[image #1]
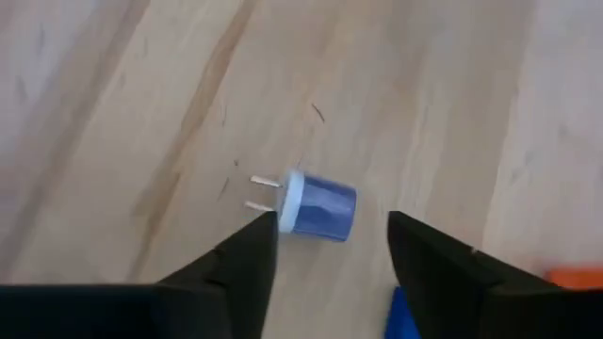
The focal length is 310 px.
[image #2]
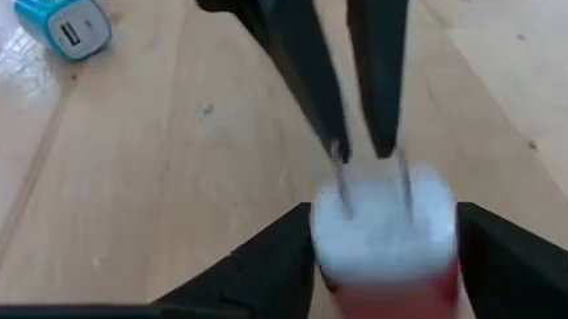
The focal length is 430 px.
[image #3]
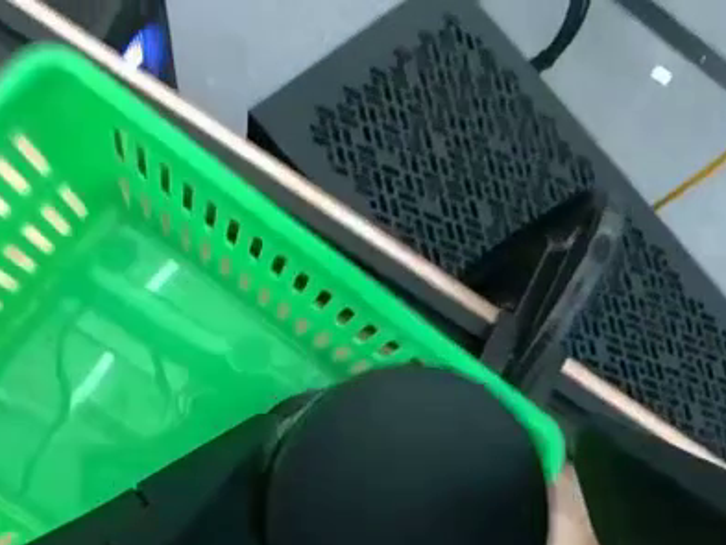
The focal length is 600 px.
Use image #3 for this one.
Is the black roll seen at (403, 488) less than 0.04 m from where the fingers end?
yes
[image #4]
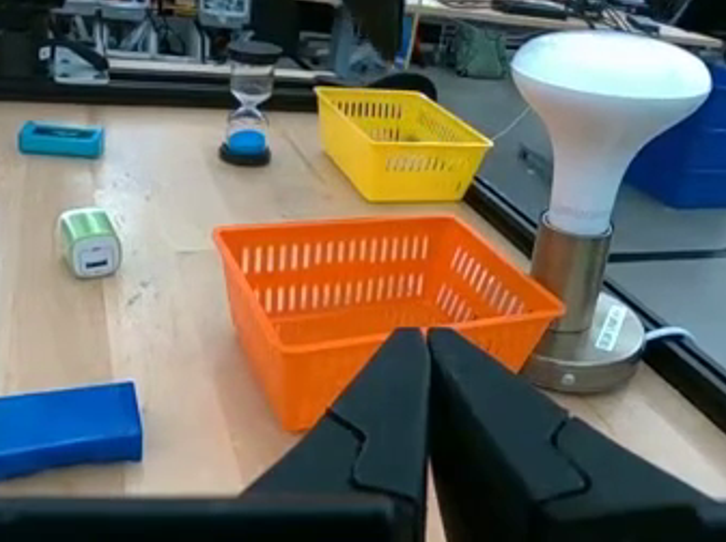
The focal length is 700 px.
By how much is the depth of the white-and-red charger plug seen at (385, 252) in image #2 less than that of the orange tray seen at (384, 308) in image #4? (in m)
0.332 m
